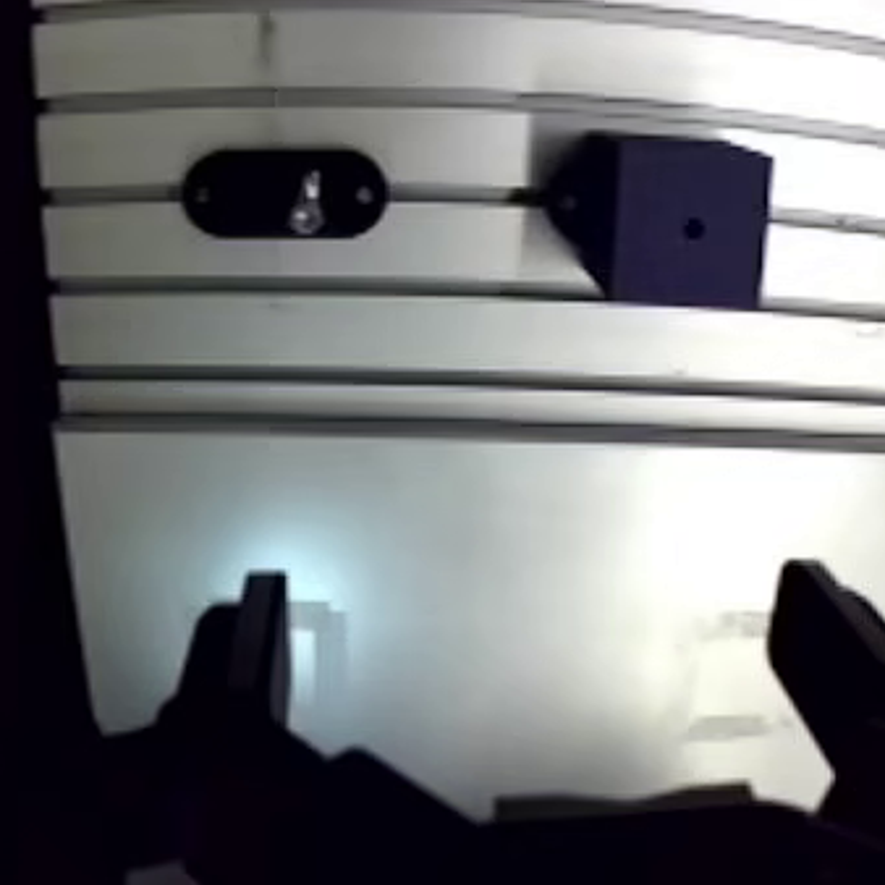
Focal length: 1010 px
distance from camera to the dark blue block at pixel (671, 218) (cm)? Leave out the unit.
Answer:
43.1
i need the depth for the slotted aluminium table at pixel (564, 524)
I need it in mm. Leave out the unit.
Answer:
561
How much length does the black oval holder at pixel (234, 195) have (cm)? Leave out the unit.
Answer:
10.5
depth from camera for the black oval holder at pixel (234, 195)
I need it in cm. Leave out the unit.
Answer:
48.9
